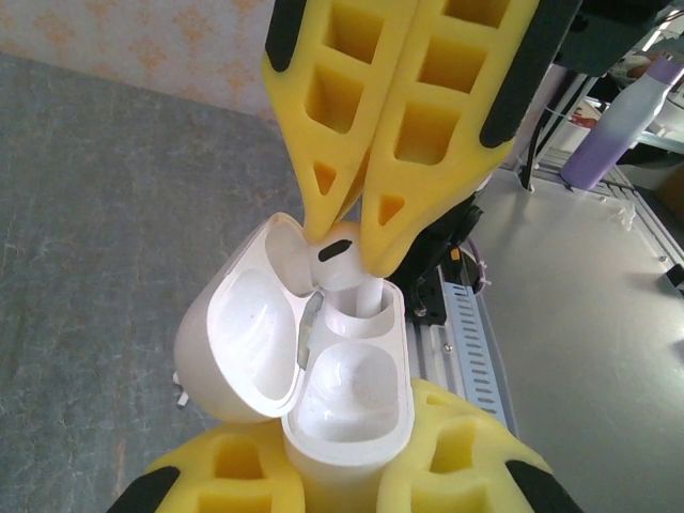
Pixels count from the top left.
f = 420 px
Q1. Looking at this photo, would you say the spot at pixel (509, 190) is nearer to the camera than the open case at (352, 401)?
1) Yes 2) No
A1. 2) No

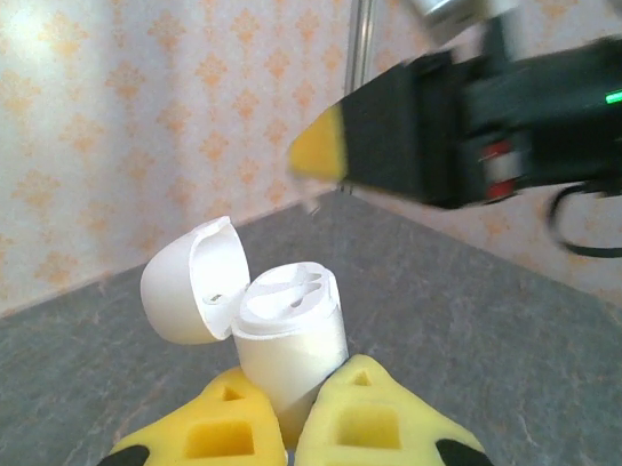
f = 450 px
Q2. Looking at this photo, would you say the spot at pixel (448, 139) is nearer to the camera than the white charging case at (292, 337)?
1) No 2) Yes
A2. 1) No

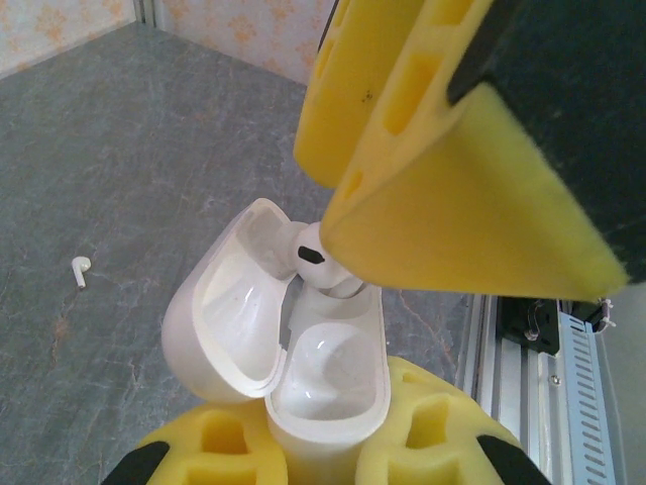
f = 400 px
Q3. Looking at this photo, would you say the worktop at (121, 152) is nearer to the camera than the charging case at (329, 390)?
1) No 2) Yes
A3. 1) No

